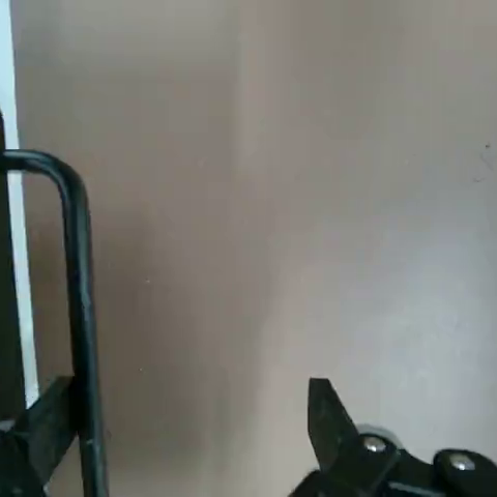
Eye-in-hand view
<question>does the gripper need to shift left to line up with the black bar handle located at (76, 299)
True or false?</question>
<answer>True.</answer>
